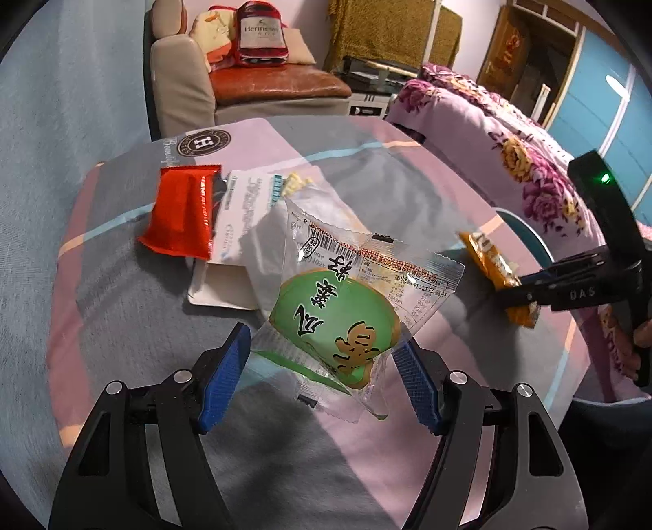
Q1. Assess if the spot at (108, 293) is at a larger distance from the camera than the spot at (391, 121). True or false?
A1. False.

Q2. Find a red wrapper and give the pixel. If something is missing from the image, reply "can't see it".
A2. (183, 212)

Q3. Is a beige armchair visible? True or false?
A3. True.

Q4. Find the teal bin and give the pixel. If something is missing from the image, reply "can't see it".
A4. can't see it

